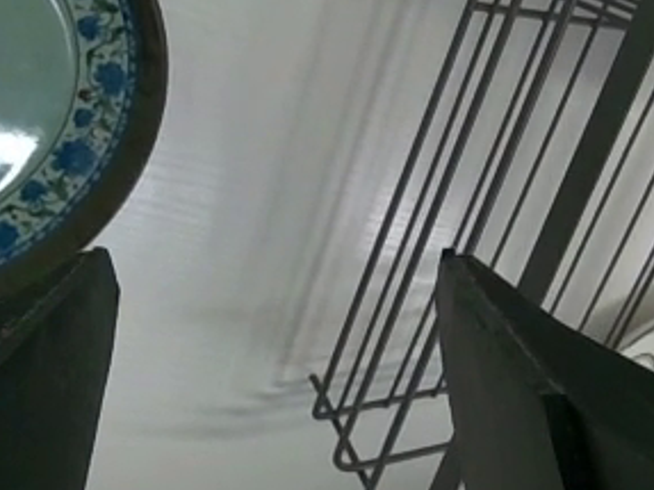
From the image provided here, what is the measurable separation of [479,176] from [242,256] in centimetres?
11.7

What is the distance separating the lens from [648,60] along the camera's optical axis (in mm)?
229

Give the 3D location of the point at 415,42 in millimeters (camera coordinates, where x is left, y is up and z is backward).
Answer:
(-34, 78, -338)

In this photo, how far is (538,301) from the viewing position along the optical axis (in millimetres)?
267

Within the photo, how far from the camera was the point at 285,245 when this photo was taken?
0.363 meters

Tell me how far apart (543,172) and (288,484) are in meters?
0.199

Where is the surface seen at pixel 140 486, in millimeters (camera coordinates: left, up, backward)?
(82, -104, -398)

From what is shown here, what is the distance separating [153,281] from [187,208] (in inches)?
1.28

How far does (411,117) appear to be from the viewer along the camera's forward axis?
1.179 ft

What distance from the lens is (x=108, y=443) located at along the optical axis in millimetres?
373

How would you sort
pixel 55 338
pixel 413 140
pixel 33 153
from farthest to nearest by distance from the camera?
pixel 413 140, pixel 33 153, pixel 55 338

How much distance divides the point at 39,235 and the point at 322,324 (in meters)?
0.152

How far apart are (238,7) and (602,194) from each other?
24.5 cm

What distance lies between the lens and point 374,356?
1.383 ft

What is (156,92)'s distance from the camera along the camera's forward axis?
0.272 metres

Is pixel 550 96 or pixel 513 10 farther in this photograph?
pixel 550 96

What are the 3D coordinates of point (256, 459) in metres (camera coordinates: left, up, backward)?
(0.034, -0.100, -0.433)

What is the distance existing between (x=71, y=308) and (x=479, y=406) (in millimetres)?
55

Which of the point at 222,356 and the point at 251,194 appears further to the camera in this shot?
the point at 222,356

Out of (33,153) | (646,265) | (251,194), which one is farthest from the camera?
(646,265)

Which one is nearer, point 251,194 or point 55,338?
point 55,338

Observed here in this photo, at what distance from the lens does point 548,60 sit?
0.368 metres

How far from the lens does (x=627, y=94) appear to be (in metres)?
0.234
